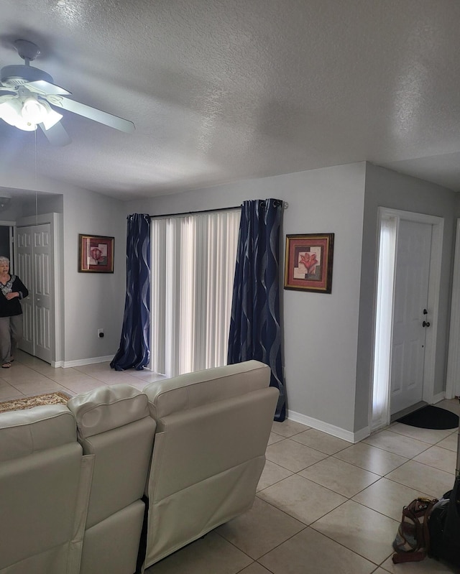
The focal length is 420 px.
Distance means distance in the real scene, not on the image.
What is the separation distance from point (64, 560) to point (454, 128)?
10.5ft

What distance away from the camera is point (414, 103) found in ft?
7.87

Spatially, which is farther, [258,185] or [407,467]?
[258,185]

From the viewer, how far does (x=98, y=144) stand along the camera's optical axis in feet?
12.5

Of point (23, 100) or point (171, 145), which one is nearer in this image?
point (23, 100)

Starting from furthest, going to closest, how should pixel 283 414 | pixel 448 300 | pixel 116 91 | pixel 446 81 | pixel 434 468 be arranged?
pixel 448 300, pixel 283 414, pixel 434 468, pixel 116 91, pixel 446 81

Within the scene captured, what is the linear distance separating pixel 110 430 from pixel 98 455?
112mm

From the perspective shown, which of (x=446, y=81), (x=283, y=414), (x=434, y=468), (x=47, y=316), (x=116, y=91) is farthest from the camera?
(x=47, y=316)

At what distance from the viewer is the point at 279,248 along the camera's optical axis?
421cm

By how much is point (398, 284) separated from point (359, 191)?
1149 millimetres

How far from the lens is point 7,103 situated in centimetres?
220

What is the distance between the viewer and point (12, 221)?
21.9 feet

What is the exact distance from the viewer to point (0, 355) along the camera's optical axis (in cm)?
587

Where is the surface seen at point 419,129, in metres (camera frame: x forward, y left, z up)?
(2.80, -1.27, 1.05)

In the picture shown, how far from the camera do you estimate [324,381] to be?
12.7 feet

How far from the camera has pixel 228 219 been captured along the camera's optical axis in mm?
4711

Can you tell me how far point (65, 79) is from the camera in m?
2.55

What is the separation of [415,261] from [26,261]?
17.8 feet

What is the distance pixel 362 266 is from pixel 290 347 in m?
1.07

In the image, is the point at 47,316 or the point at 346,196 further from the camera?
the point at 47,316

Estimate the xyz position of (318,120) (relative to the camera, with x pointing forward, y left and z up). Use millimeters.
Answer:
(2746, -577, 1092)

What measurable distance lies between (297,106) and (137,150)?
1.78 metres

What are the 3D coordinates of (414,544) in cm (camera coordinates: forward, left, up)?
(226, -99, -138)
